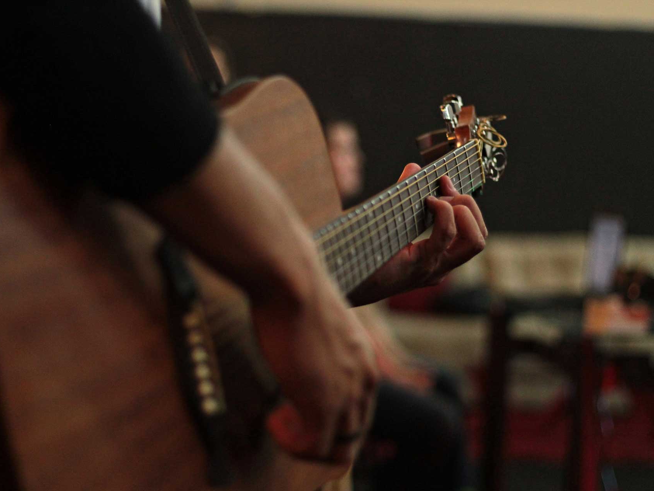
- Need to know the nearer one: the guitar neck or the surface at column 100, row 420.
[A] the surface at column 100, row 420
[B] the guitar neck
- [A] the surface at column 100, row 420
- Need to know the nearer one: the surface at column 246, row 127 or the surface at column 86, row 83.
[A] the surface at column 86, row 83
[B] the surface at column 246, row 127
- [A] the surface at column 86, row 83
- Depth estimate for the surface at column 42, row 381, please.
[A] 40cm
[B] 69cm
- [B] 69cm
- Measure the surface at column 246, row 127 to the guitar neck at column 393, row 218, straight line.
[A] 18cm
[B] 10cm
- [A] 18cm
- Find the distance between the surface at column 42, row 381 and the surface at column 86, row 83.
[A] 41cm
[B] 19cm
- [B] 19cm
